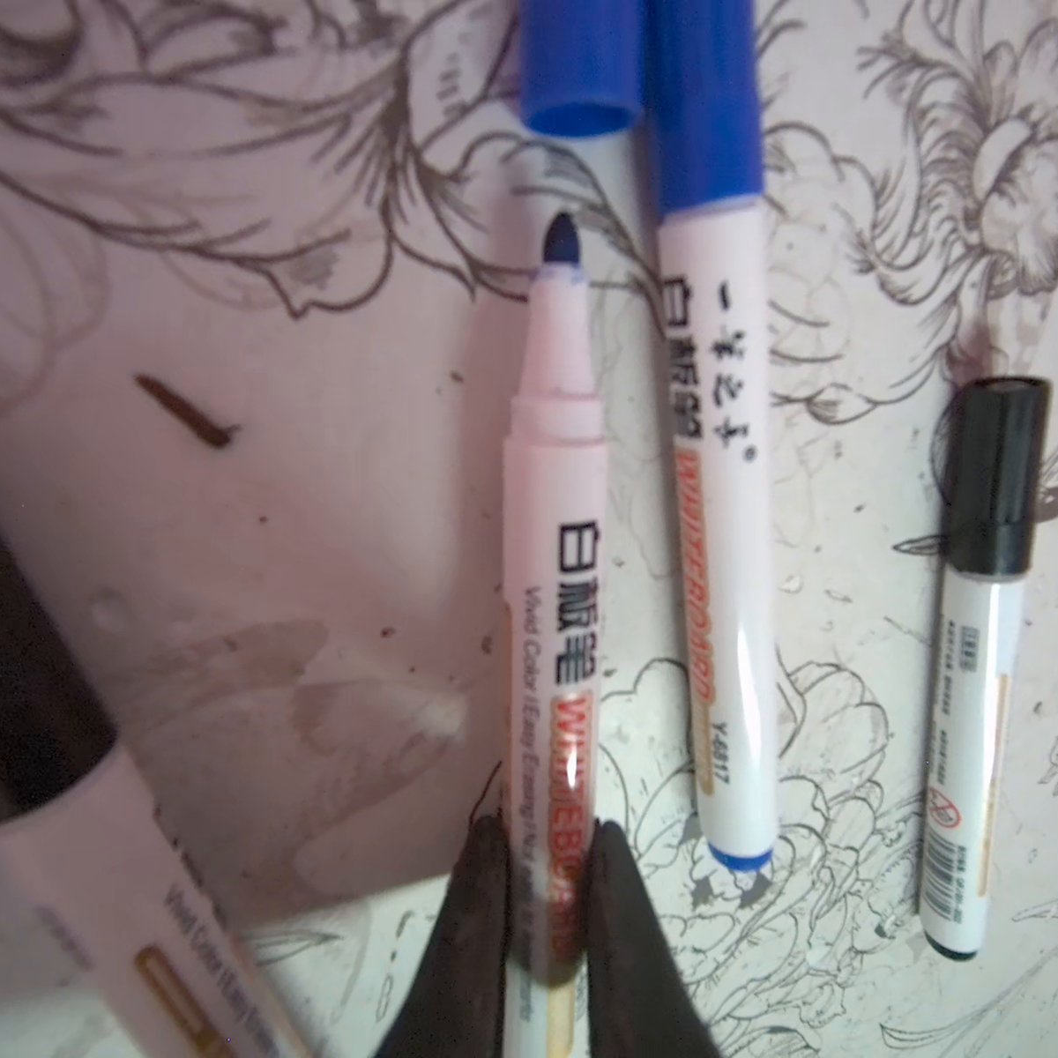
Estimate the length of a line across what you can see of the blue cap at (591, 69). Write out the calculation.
Actual size ≈ 1.3 cm
Edges: (520, 69), (643, 69)
Size in pixels = 643 - 520 = 123 px
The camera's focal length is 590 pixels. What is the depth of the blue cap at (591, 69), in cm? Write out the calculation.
Distance = focal length · actual size / size in pixels = 590 · 1.3 / 123 = 6.2 cm
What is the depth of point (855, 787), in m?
0.135
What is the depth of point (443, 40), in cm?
6.8
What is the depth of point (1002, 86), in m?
0.100
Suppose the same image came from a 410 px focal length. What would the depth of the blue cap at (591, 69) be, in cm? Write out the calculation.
Distance = focal length · actual size / size in pixels = 410 · 1.3 / 123 = 4.3 cm
